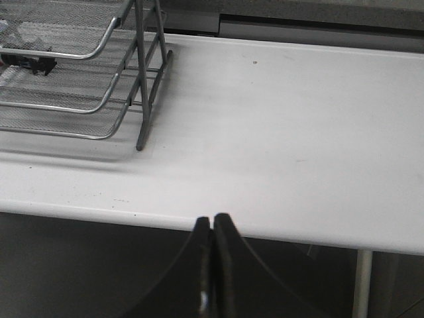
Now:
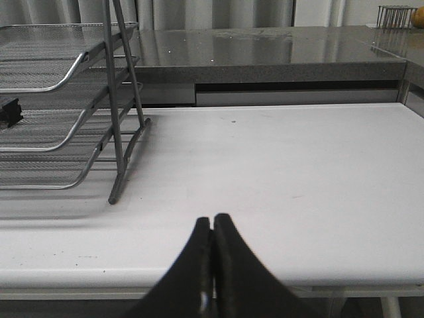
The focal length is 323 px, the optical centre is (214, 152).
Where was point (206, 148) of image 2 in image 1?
[225, 94]
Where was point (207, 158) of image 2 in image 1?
[224, 107]
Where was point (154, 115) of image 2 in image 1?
[176, 45]
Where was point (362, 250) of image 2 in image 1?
[345, 220]
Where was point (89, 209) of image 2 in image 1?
[119, 153]
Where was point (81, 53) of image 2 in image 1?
[114, 18]
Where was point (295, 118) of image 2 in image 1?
[317, 64]
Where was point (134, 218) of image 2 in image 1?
[158, 167]
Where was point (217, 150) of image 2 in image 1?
[235, 98]
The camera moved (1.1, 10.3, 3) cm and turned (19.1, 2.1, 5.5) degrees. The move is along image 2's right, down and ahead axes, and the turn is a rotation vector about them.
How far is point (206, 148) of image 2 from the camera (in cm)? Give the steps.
Match in image 1: (225, 94)
Lens distortion: small
Corrected for the turn = (225, 94) rotated by (-19.1, -2.1, -5.5) degrees = (213, 202)
Parallax in y = 202 − 148 = 54 px
Pixels from centre = 202 − 152 = 50 px
Depth = (focal length × move down − pixels from centre × move ahead) ÷ parallax = (323 × 10.3 − 50 × 3) ÷ 54 = (3326.9 − 150) ÷ 54 = 3176.9 ÷ 54 = 58.8 cm
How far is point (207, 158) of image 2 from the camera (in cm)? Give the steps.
Match in image 1: (224, 107)
Lens distortion: small
Corrected for the turn = (224, 107) rotated by (-19.1, -2.1, -5.5) degrees = (213, 215)
Parallax in y = 215 − 158 = 57 px
Pixels from centre = 215 − 152 = 63 px
Depth = (focal length × move down − pixels from centre × move ahead) ÷ parallax = (323 × 10.3 − 63 × 3) ÷ 57 = (3326.9 − 189) ÷ 57 = 3137.9 ÷ 57 = 55.1 cm
